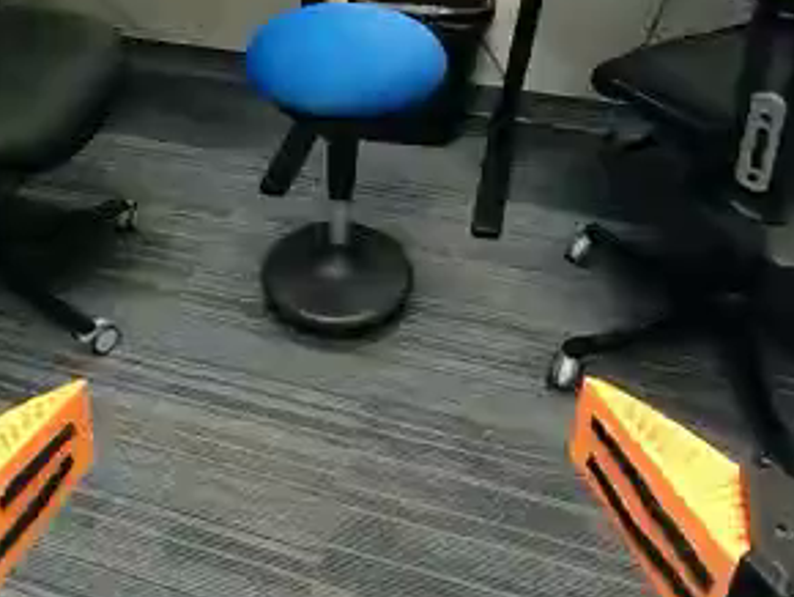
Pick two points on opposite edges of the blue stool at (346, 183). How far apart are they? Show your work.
Actual span ~ 60.4 cm
Opposite edges: (346, 4), (346, 335)
Span in the image = 335 - 4 = 331 px
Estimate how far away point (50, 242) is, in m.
1.538
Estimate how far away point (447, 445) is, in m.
1.146
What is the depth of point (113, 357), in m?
1.293
